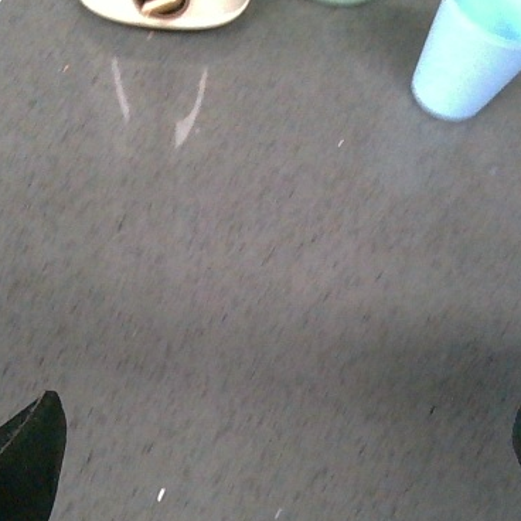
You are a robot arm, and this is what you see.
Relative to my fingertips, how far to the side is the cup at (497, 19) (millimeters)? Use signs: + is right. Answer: 177
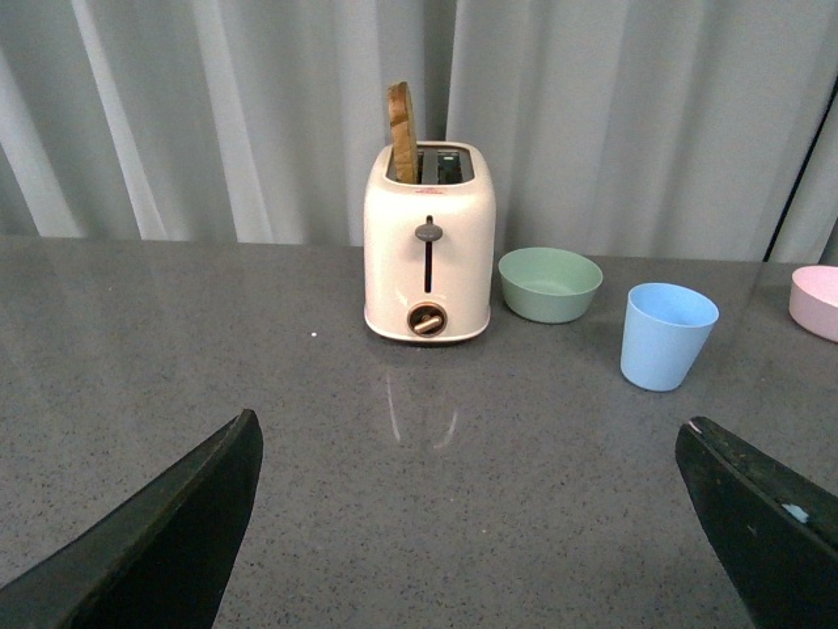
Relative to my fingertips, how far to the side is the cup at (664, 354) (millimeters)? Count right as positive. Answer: 215
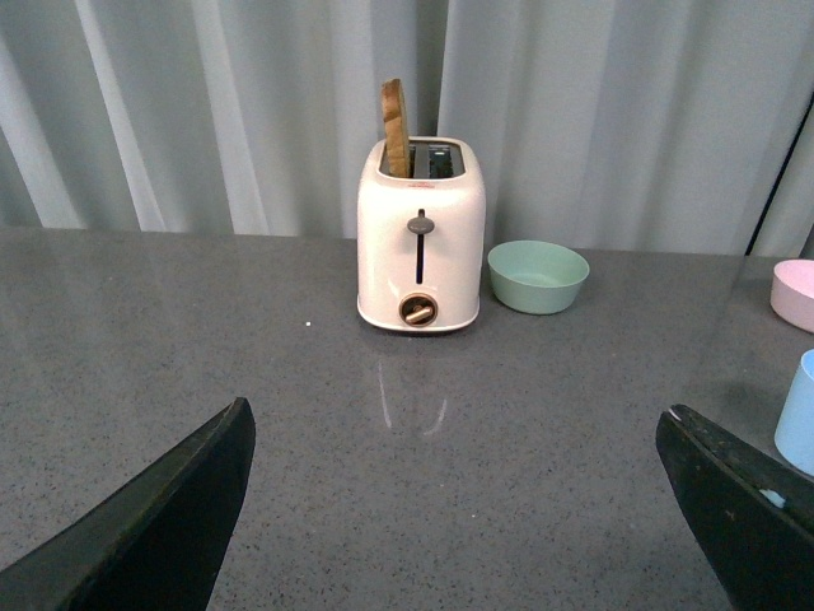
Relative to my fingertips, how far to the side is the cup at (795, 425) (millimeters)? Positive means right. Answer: 303
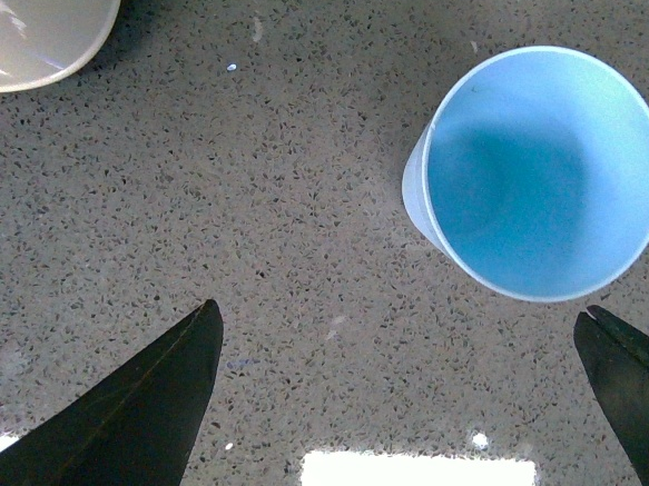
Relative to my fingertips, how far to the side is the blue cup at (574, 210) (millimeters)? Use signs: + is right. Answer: 69
